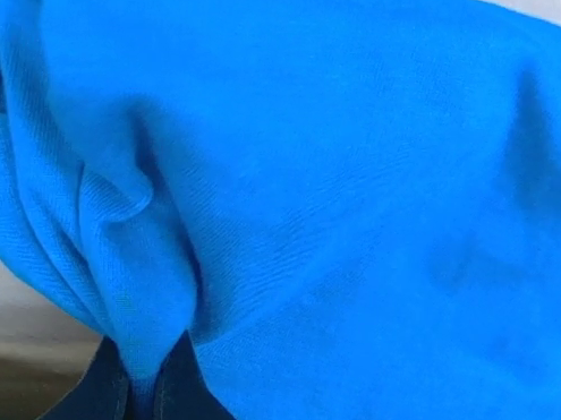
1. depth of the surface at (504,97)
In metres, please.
0.181 metres
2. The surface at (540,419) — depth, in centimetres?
19.7 centimetres
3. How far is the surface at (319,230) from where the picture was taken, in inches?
6.8 inches
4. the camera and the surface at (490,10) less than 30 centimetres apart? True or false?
true
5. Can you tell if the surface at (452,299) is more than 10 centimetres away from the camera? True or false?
true
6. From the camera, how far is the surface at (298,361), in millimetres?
184 millimetres
